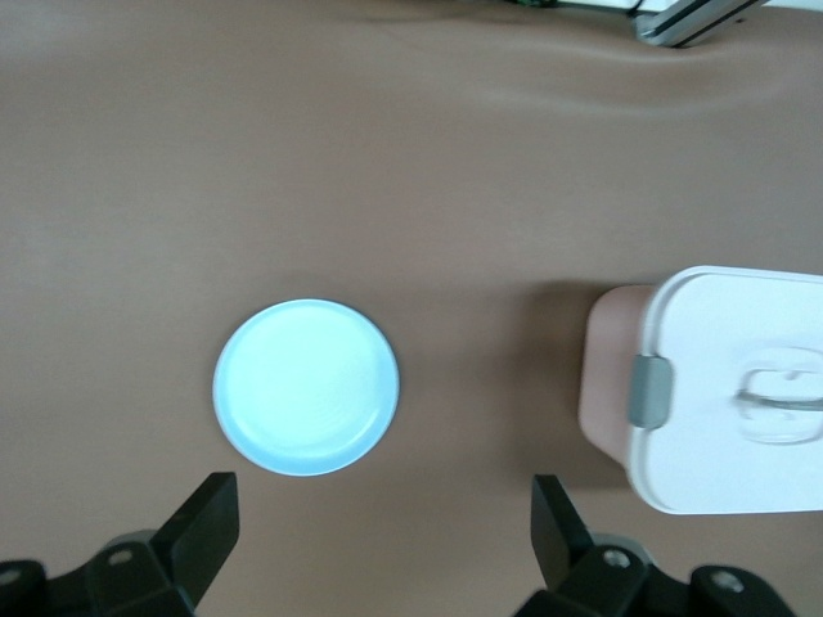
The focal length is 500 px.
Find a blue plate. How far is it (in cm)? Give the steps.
Pixel: (306, 379)
Edges: (214, 387), (397, 387)
Size in the image = 397 - 214 = 183 px
True size ≈ 18.7 cm
Depth = focal length * true size / size in the image = 500 * 18.7 / 183 = 51.1 cm
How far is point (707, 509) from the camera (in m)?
0.470
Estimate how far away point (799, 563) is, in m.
0.700
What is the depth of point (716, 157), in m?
0.618
